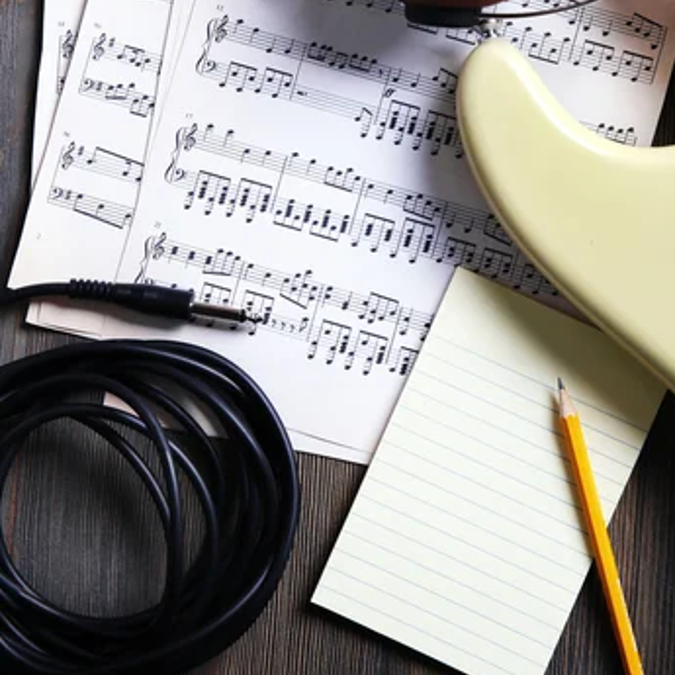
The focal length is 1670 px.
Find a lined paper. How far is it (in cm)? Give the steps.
Position in the image: (490, 486)
Endpoints: (427, 654), (552, 310)
Span in pixels = sqrt((552 - 427)^2 + (654 - 310)^2) = 366 px
Physical span ≈ 15.6 cm
Depth = focal length * physical span / span in pixels = 1670 * 15.6 / 366 = 71.2 cm
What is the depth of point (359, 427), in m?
0.718
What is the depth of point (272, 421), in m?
0.701
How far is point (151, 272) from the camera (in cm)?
73.4
